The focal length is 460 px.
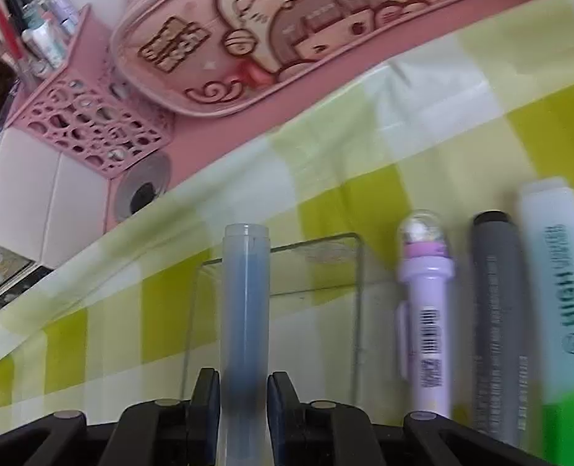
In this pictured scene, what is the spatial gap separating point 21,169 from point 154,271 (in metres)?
0.120

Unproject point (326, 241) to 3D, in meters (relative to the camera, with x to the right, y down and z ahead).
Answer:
(0.018, 0.004, 0.211)

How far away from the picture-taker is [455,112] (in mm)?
199

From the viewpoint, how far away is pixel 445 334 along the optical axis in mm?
155

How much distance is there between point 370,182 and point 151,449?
166 millimetres

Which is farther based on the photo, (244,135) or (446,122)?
(244,135)

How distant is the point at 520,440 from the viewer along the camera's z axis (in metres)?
0.124

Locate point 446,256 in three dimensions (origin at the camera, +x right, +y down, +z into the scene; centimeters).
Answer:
(6.0, 0.8, 16.6)

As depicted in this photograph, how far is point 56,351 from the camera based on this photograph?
298 mm

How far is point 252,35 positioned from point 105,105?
115mm

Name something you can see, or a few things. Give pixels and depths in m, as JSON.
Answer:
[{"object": "pale blue pen", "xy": [245, 340], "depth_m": 0.123}]

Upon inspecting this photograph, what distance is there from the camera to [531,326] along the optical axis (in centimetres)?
13.8

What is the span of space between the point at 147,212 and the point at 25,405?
20.0 centimetres

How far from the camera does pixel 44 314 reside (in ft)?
0.925

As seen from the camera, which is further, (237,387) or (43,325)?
(43,325)

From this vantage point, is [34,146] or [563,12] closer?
[563,12]

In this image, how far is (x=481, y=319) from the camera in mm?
147

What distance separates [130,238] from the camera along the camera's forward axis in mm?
249
